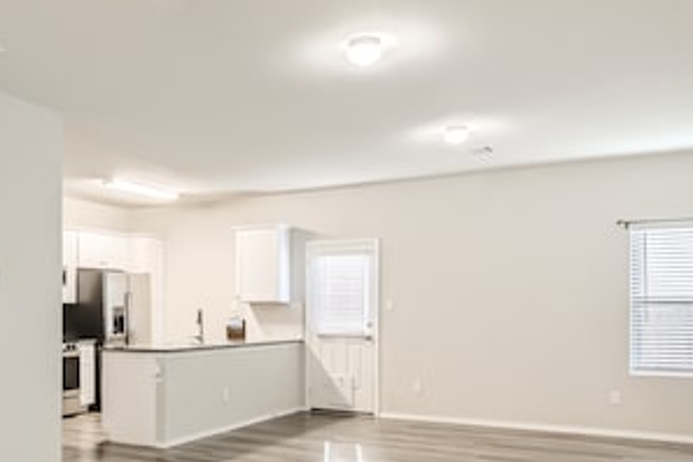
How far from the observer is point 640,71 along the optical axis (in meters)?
4.95

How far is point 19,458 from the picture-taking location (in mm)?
4353

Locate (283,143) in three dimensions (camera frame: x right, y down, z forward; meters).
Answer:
(-0.60, -0.76, 6.36)

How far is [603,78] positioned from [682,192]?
2.81 metres

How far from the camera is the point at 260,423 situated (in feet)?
24.5

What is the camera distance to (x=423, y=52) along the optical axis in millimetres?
4351

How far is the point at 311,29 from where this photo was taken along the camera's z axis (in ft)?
12.8

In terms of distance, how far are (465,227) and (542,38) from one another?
12.8 ft

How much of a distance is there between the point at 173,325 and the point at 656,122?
5.98 metres

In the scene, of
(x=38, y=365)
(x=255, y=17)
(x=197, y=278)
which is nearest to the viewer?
(x=255, y=17)

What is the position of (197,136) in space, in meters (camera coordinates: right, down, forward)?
(-1.30, -0.79, 5.96)

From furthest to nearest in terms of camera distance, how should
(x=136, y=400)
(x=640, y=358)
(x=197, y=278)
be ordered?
(x=197, y=278) → (x=640, y=358) → (x=136, y=400)

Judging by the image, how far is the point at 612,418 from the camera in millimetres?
7276

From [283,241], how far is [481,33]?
4.73 metres

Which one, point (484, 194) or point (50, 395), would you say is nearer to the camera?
point (50, 395)

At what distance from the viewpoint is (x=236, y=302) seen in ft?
29.2

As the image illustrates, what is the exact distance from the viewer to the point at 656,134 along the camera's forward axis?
6640mm

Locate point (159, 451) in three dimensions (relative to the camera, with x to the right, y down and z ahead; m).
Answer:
(-1.64, 1.94, 5.74)

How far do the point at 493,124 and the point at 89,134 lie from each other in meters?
3.29

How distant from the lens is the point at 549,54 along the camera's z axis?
4540 millimetres

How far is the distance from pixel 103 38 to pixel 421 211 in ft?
16.4

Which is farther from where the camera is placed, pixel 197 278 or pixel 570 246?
pixel 197 278

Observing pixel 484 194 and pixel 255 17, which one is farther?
pixel 484 194
